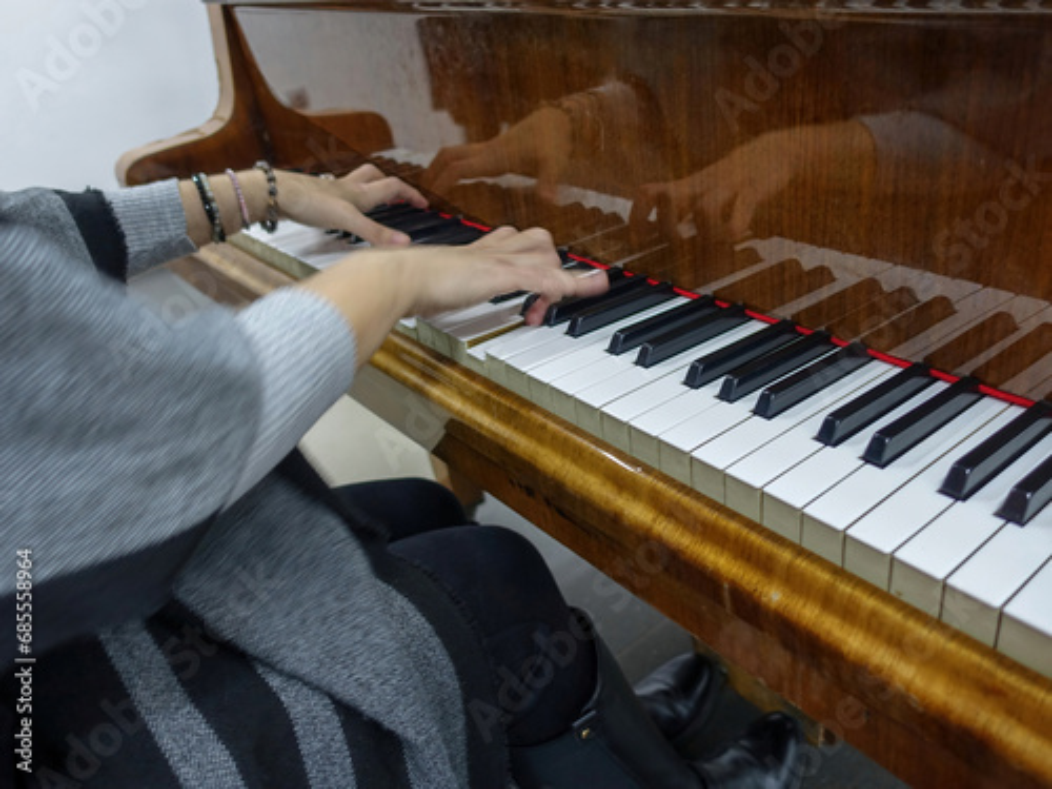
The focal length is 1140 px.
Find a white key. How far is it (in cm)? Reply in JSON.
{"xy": [882, 482], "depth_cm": 57.5}
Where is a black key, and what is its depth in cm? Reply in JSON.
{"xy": [922, 421], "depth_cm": 60.4}
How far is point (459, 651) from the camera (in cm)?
63.0
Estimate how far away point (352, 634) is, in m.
0.59
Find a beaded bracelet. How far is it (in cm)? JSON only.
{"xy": [209, 207], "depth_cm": 86.3}
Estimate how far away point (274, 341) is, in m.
0.55
